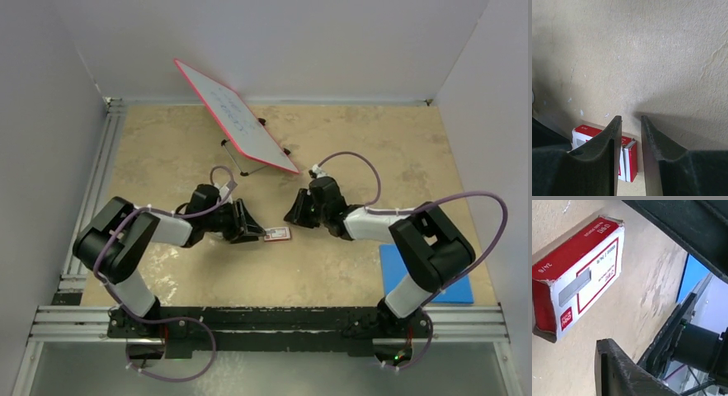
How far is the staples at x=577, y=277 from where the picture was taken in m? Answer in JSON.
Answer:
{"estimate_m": 0.157}
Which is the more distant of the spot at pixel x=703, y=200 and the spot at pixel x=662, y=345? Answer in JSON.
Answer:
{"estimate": "spot at pixel x=662, y=345"}
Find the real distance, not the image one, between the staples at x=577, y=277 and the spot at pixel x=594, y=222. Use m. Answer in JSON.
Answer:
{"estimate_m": 0.043}
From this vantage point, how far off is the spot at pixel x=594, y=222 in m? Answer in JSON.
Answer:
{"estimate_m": 0.184}
